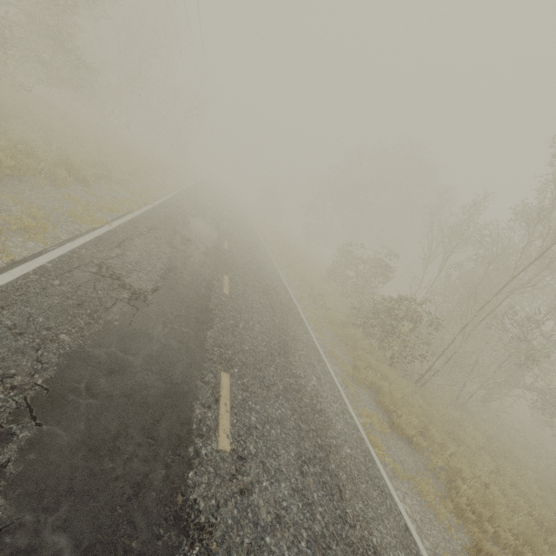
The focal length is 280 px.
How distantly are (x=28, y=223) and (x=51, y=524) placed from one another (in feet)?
18.5

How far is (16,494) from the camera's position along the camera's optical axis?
2.22 meters

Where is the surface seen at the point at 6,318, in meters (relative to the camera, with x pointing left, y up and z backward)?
(3.46, -0.51, -3.54)

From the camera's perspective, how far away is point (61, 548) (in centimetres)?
210

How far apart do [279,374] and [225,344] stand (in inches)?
54.0

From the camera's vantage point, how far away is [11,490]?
7.30 ft

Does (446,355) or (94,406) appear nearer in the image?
(94,406)

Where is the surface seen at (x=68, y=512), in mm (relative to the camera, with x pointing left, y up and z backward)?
(1732, -1933, -2295)

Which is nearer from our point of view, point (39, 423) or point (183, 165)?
point (39, 423)

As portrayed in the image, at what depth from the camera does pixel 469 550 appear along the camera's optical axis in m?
5.19

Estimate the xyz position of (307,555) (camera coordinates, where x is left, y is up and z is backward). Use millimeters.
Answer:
(-327, -3116, -3121)

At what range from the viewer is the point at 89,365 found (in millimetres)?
3594

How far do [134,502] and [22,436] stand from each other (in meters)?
1.20

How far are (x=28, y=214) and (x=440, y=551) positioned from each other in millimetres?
10502

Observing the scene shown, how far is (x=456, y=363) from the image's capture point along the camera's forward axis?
15688 millimetres

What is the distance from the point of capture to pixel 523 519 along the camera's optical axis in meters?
6.89

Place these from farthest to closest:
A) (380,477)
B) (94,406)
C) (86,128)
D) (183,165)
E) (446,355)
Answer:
(183,165) > (86,128) > (446,355) > (380,477) > (94,406)

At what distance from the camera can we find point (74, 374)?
3.37m

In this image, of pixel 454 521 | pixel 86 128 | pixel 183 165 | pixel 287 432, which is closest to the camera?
pixel 287 432

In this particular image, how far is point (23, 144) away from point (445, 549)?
51.2 ft

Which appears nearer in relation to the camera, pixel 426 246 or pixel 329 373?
pixel 329 373

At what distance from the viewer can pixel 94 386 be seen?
133 inches
